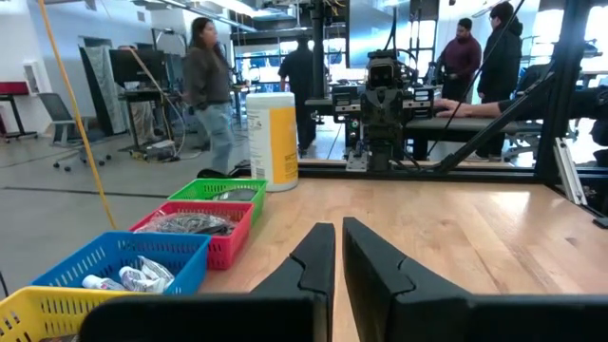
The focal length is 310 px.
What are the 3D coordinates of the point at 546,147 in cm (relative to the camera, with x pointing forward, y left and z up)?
(67.5, -53.2, 6.1)

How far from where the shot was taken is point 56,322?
307 mm

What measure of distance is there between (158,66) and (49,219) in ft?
7.974

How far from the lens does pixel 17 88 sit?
4.629m

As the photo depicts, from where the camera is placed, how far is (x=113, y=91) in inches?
173.98

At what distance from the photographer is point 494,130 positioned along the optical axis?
0.682 m

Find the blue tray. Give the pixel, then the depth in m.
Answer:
[124, 261], 0.412 m

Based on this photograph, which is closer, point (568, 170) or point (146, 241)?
point (146, 241)

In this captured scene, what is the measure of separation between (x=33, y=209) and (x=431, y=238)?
3529mm

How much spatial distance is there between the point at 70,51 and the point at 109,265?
5.483 meters

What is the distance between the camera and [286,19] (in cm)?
452.8

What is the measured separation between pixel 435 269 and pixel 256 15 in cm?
490.0

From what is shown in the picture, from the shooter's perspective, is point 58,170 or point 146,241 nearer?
point 146,241

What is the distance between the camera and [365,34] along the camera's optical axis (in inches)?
45.19

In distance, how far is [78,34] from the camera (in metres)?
4.448

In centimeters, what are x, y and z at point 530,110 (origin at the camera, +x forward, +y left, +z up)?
(71.7, -52.7, 15.2)

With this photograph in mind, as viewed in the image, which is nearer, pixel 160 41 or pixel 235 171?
pixel 235 171

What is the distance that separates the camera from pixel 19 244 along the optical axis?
2181 mm
